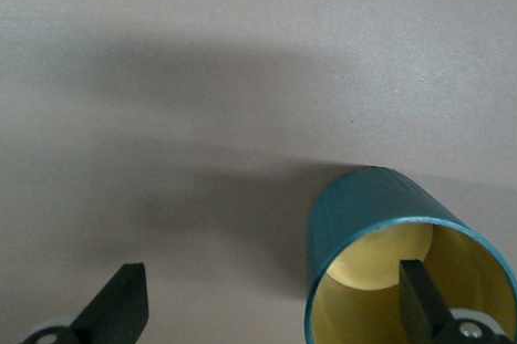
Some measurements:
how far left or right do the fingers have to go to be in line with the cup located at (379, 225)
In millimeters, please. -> right by 40
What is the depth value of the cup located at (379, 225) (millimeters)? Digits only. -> 163
